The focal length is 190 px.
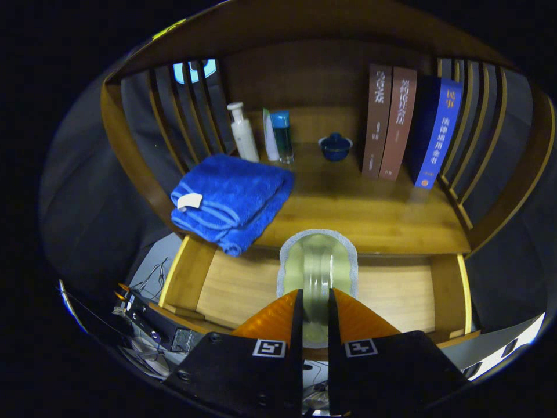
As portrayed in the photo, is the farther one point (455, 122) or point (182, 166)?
point (182, 166)

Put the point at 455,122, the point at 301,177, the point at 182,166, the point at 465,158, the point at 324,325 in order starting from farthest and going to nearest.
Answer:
the point at 301,177 → the point at 182,166 → the point at 465,158 → the point at 455,122 → the point at 324,325

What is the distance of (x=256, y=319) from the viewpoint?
93mm

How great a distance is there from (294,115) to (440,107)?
0.342m

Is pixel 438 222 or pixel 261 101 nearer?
pixel 438 222

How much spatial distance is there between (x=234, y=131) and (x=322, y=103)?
216mm

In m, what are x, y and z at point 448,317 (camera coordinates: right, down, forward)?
(0.256, 0.202, 0.157)

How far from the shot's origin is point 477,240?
0.522ft

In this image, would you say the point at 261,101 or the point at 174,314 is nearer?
the point at 174,314

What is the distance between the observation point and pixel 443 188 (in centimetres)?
27.7

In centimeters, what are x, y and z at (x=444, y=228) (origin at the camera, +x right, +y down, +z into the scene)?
(26.8, 3.5, 22.3)

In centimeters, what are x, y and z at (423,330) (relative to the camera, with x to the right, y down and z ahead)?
(23.9, 24.7, 19.0)

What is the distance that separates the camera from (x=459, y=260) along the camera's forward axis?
180 millimetres

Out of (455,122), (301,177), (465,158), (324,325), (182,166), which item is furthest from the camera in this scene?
(301,177)

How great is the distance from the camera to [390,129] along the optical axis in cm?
25.2

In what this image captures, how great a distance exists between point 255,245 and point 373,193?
23.3 centimetres

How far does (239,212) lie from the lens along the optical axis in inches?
10.09

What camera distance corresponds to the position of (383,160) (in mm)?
308

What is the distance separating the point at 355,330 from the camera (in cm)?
7.1

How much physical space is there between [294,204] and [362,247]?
0.145m

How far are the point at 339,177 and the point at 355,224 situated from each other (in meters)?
0.134

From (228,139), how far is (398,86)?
0.421 m

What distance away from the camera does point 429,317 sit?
0.664 feet
